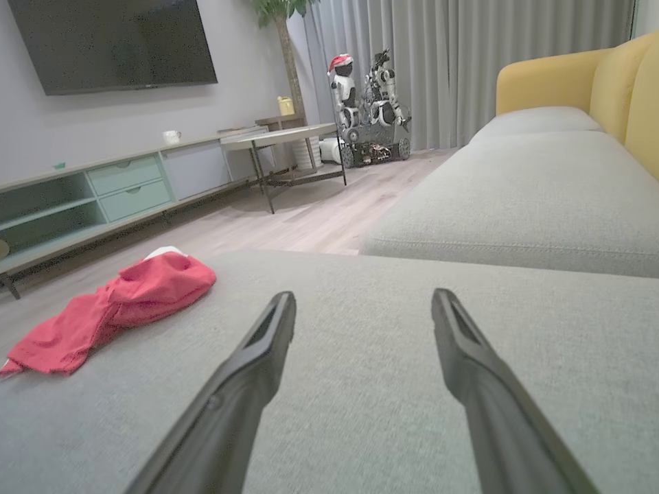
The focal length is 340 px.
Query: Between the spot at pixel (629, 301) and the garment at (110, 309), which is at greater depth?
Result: The garment at (110, 309)
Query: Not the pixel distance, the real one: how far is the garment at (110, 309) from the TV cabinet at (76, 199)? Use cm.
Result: ~201.0 cm
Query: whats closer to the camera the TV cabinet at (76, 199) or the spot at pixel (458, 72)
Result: The TV cabinet at (76, 199)
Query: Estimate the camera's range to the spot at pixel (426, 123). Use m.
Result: ~3.642 m
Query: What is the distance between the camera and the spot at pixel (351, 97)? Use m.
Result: ~3.680 m
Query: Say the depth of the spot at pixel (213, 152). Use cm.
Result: ~257.4 cm
